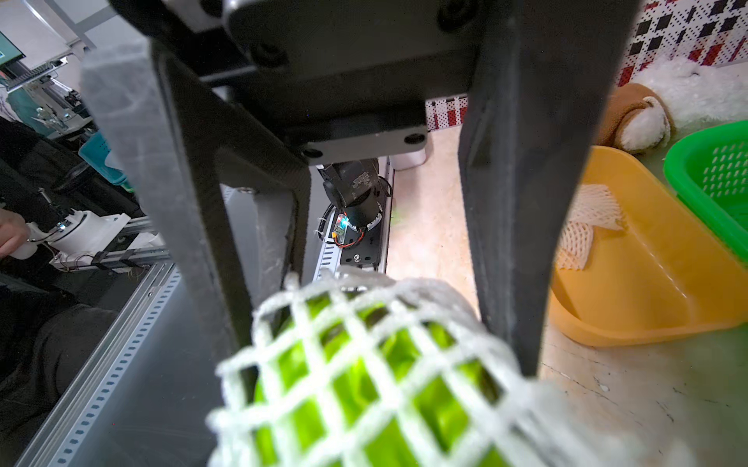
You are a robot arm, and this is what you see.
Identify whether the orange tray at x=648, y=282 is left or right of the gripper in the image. Right, no doubt.
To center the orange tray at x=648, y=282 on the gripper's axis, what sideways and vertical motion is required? The gripper should go 12.3 in right and 3.9 in down.
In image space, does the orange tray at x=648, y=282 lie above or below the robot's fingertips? In the shot, the orange tray at x=648, y=282 is above the robot's fingertips.
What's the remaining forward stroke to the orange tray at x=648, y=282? Approx. 7.3 in.
